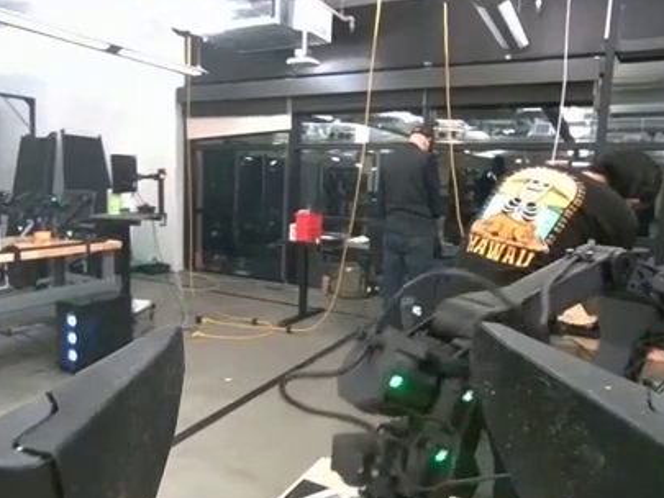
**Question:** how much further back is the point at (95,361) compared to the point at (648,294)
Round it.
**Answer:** Approx. 298 cm.

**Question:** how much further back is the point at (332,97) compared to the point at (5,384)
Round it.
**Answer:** Approx. 185 cm.

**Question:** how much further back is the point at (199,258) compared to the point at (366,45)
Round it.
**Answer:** Approx. 119 cm.

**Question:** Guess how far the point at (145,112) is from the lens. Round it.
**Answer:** Approx. 527 cm.

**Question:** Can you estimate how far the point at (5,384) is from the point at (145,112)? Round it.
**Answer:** Approx. 305 cm.

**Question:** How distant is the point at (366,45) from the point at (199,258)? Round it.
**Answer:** Approx. 293 cm.

